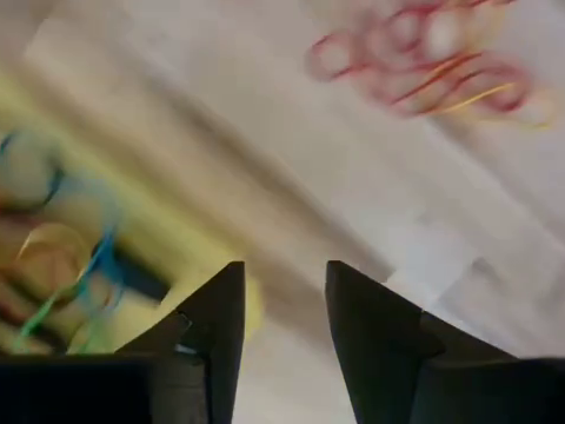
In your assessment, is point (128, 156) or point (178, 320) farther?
point (128, 156)

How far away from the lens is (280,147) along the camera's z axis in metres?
0.245

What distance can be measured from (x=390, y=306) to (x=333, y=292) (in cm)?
2.3

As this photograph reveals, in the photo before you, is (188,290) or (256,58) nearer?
(256,58)

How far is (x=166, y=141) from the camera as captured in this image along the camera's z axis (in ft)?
0.786

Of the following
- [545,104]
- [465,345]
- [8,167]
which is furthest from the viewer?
[545,104]

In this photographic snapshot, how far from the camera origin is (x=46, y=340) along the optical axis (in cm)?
23.9

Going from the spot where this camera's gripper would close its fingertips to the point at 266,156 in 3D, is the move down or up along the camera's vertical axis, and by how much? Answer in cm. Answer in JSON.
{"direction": "up", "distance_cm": 5.6}

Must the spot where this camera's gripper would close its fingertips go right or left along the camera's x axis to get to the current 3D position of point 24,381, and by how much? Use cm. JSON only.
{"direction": "left", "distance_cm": 2.6}

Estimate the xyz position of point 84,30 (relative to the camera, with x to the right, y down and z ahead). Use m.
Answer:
(-0.121, -0.111, 0.224)

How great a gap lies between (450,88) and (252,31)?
129 millimetres

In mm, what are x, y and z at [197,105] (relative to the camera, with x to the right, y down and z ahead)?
(-54, -67, 237)

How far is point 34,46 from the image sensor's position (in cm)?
22.3

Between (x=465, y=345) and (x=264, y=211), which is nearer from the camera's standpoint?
(x=465, y=345)

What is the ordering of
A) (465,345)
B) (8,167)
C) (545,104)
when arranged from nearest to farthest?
(465,345)
(8,167)
(545,104)

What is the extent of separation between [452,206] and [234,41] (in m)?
0.176

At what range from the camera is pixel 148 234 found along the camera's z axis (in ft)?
0.814

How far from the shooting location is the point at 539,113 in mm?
253

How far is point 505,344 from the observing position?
28.1cm

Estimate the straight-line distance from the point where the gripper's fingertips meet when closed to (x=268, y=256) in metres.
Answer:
0.148

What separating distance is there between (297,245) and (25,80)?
20.1 cm

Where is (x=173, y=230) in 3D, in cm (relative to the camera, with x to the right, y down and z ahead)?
(-7.3, 1.2, 24.9)

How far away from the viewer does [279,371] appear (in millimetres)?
272

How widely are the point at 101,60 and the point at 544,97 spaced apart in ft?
0.916

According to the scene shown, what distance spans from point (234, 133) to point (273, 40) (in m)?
0.061

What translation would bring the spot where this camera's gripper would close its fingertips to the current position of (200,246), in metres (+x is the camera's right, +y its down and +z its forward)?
(-0.058, 0.003, 0.143)

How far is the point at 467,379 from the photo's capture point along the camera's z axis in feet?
0.161
